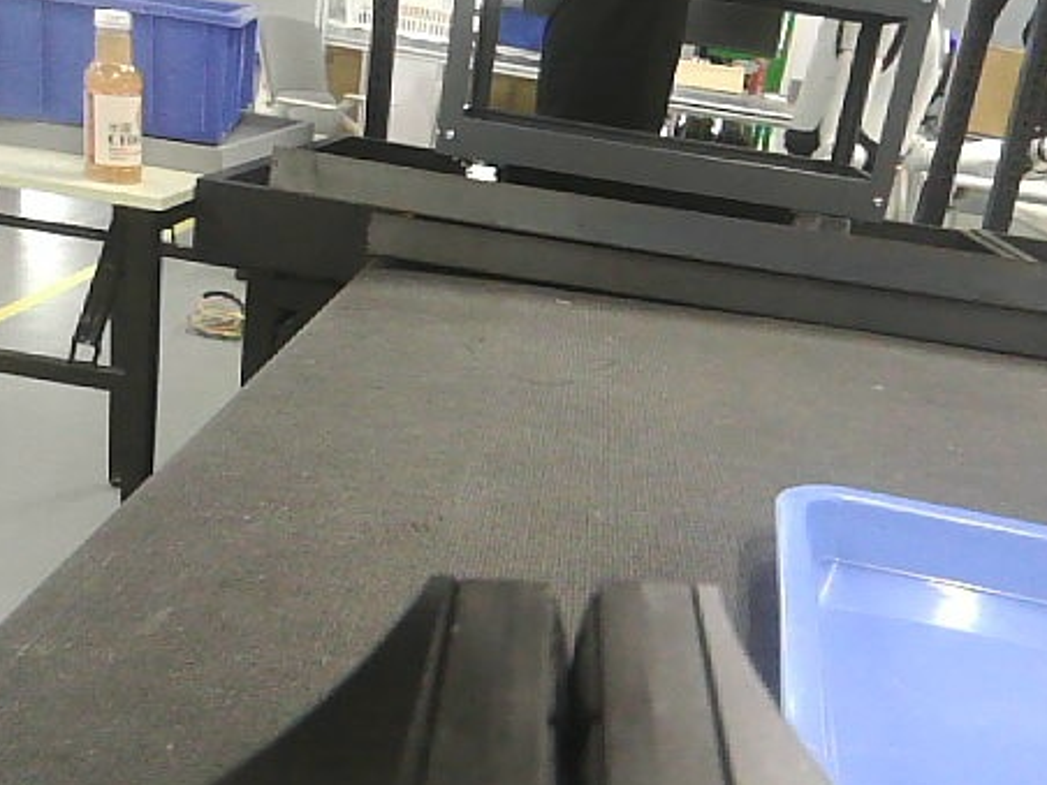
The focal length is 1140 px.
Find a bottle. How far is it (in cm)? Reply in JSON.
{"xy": [114, 82], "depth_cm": 131.5}
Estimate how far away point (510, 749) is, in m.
0.085
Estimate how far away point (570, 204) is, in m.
0.964
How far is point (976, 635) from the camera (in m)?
0.494
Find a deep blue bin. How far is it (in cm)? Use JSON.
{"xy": [26, 26], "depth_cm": 143.5}
